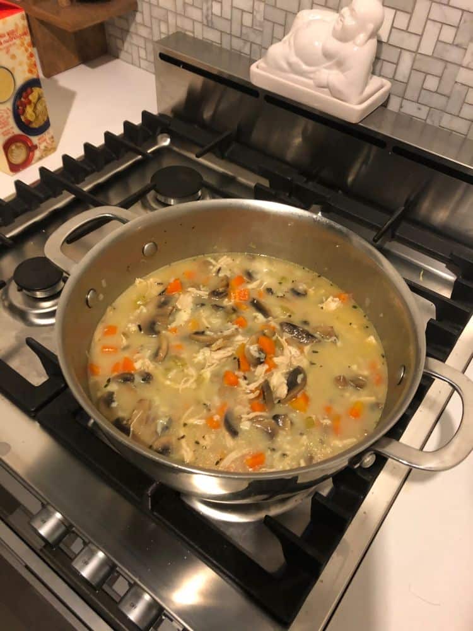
The physical width of the soup in pot comes out to 11 in.
The soup in pot at (239,365) and the mushroom slice at (210,336) sit about 2 in from each other.
